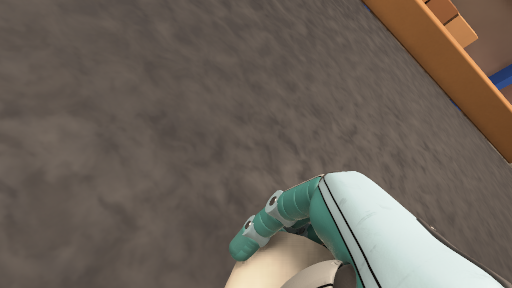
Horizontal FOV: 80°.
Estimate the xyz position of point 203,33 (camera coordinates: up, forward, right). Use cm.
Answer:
(18.9, 52.3, -9.0)

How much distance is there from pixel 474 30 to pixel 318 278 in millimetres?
3098

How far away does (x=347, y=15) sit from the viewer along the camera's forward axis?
1.125 meters

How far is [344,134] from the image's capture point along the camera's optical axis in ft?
2.145

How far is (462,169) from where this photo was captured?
105.0 cm

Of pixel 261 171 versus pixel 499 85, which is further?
pixel 499 85

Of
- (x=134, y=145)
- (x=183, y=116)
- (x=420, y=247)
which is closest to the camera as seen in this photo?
(x=420, y=247)

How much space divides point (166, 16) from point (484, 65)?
2995 millimetres

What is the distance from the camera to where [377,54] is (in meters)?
1.112

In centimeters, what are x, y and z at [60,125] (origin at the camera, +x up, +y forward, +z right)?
(1.8, 30.2, -19.3)

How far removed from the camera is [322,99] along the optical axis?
26.45 inches

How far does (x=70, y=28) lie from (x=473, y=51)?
10.043 feet

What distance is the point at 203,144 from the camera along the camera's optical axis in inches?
15.81

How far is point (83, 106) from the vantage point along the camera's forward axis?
1.070 ft

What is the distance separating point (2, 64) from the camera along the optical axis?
29.7 centimetres

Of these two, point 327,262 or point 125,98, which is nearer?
point 327,262

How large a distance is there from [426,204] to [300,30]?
0.529 meters

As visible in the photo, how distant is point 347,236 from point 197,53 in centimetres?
44.2

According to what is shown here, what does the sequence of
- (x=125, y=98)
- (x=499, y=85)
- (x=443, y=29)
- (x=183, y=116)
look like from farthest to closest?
1. (x=499, y=85)
2. (x=443, y=29)
3. (x=183, y=116)
4. (x=125, y=98)

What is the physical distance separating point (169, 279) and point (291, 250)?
16.5cm

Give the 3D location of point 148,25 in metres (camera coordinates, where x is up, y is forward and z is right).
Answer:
(0.174, 0.450, -0.158)

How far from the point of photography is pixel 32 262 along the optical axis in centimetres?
23.8

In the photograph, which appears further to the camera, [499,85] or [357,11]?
[499,85]
